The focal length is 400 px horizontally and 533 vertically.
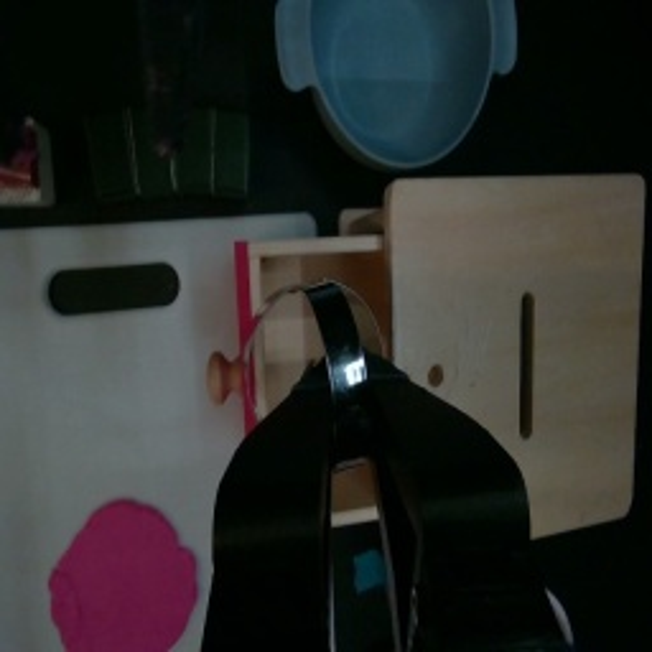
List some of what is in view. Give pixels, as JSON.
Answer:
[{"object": "pale wooden box", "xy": [508, 281]}, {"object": "blue-grey bowl", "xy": [396, 77]}, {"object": "white cutting board", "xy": [103, 408]}]

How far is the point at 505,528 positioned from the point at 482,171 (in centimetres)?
33.5

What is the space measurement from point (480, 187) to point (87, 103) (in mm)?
283

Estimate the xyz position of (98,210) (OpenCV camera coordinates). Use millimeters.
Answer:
(-169, -66, 296)

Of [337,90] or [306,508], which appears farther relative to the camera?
[337,90]

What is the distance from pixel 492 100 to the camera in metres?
0.357

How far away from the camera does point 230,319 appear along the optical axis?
318 millimetres

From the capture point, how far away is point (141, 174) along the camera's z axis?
11.12 inches

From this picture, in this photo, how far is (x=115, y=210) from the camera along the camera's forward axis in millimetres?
299

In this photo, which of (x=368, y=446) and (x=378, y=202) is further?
(x=378, y=202)

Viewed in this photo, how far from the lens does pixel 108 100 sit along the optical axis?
294 mm

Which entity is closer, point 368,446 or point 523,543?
point 523,543

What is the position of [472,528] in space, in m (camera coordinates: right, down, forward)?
(0.026, 0.027, 0.070)

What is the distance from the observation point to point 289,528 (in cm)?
7.0

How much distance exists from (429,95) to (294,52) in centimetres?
12.3

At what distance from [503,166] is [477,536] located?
13.78 inches

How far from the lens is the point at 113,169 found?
281mm

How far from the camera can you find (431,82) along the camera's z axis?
0.336 m
